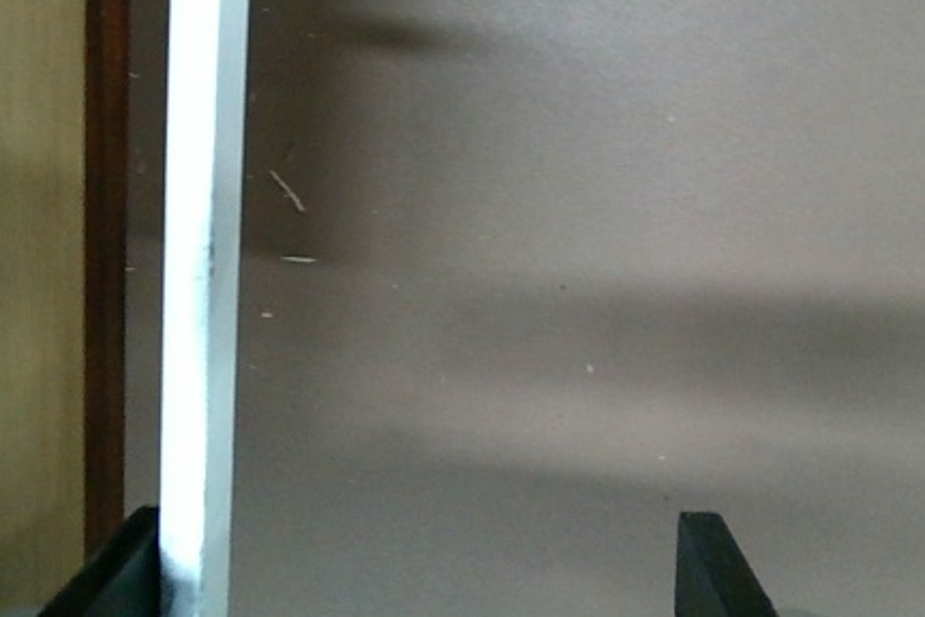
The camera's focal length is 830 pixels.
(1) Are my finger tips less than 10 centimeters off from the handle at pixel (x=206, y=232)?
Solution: Yes
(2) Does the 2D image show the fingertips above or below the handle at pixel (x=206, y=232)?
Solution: Below
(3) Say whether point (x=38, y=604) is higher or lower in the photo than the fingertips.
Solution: Lower
